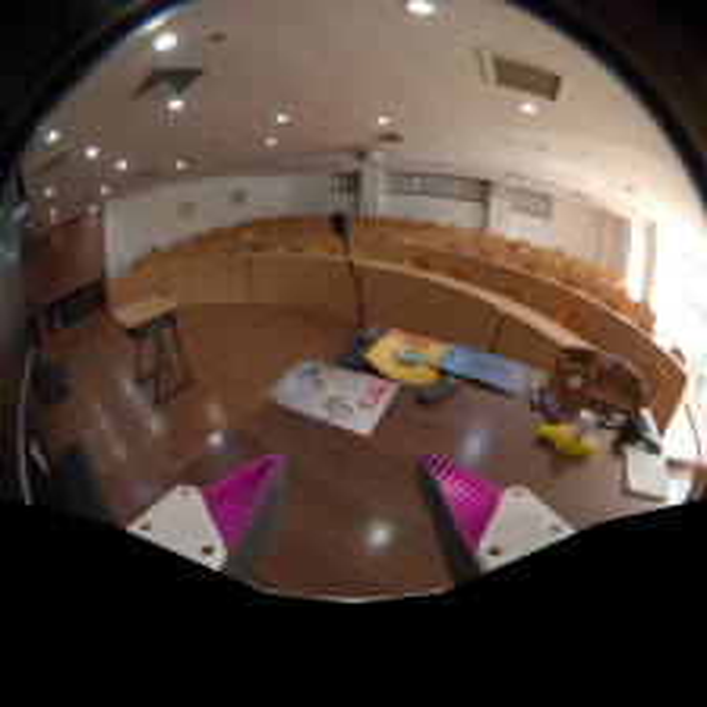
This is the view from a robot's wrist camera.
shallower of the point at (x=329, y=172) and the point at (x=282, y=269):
point at (x=282, y=269)
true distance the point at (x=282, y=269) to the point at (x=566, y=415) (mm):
3462
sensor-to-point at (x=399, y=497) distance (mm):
420
